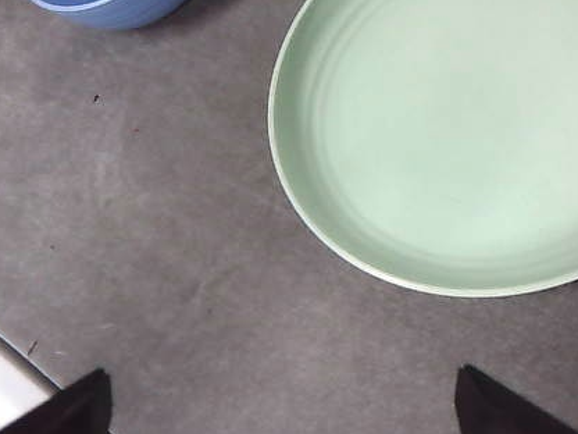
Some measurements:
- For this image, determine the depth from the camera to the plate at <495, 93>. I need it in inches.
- around 11.9 inches
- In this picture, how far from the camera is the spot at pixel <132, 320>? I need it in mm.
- around 339 millimetres
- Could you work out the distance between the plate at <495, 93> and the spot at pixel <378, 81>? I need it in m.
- around 0.059 metres
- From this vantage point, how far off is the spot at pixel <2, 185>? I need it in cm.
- around 40.6 centimetres
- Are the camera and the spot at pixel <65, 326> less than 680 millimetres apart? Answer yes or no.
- yes
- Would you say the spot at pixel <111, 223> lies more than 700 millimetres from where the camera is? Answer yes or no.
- no
